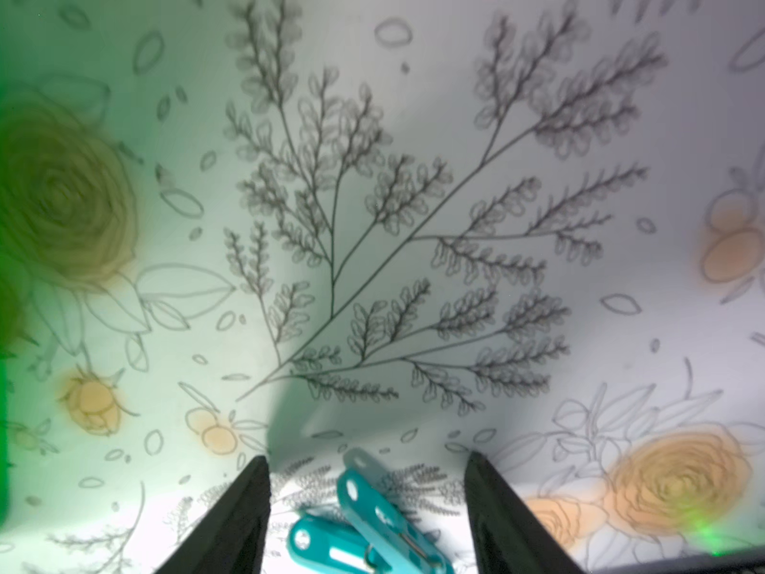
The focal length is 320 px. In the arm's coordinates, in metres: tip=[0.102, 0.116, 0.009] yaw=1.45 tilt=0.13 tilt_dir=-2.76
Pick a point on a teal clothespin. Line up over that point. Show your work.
Teal clothespin: pixel (383, 546)
Spot straight below the gripper: (366, 466)
Offset right in the image ≈ 0.006 m
Offset up in the image ≈ -0.021 m
Image right, in the arm's axes = (cos(yaw), sin(yaw)) = (cos(1.45), sin(1.45)) = (0.121, 0.993)
Image up, in the arm's axes = (-sin(yaw), cos(yaw)) = (-0.993, 0.121)
Move = offset right * image right + offset up * image up = 0.006 * (0.121, 0.993) + (-0.021) * (-0.993, 0.121) = (0.022, 0.003) m
Goal = tip + move = (0.102, 0.116) + (0.022, 0.003) = (0.124, 0.119) m
Length of the move = sqrt(0.022^2 + 0.003^2) = 0.022 m
Lined up before the move (within 0.02 m)? 0.022 >= 0.02, so no
